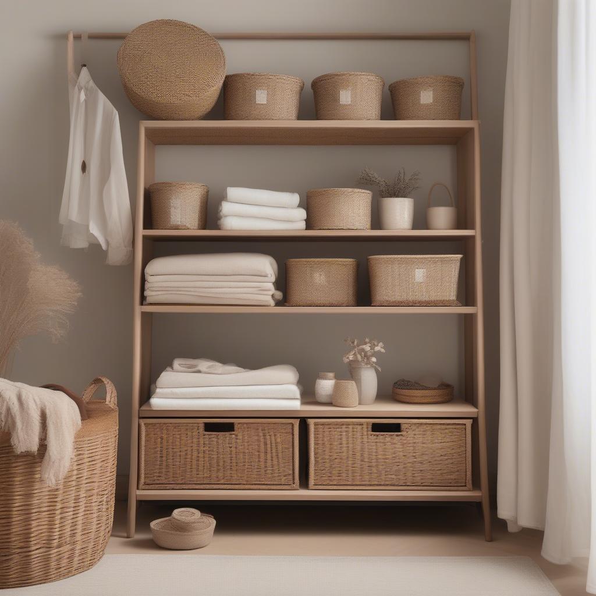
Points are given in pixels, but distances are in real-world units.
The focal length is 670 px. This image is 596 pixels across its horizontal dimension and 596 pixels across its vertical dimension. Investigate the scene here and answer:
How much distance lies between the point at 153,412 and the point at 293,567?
0.79 meters

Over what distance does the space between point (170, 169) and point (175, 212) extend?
1.38 feet

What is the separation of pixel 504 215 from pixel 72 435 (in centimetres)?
172

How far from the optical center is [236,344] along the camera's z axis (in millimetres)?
3008

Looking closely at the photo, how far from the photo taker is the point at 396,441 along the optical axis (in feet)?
8.46

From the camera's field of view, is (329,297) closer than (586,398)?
No

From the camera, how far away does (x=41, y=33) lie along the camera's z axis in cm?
303

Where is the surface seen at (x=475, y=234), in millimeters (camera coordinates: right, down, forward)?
(703, -252, 2643)

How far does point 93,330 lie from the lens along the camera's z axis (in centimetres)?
302

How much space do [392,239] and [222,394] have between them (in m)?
1.02

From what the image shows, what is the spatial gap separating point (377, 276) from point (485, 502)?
959 millimetres

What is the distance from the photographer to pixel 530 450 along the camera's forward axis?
7.77 feet

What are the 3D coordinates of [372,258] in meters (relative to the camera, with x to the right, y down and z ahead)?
(0.30, -0.16, 2.68)

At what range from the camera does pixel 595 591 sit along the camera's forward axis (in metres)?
1.85

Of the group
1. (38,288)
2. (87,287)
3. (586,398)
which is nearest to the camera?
(586,398)

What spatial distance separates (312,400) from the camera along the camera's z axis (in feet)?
9.05

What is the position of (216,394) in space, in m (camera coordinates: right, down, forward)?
(-0.31, 0.37, 2.57)

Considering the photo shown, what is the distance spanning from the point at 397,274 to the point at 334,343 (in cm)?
52

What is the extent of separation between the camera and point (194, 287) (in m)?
2.63

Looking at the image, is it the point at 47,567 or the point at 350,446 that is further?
the point at 350,446

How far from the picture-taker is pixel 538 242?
238 cm

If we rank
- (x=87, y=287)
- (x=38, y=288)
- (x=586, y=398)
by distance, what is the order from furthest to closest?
(x=87, y=287) > (x=38, y=288) > (x=586, y=398)

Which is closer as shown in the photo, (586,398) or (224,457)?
(586,398)
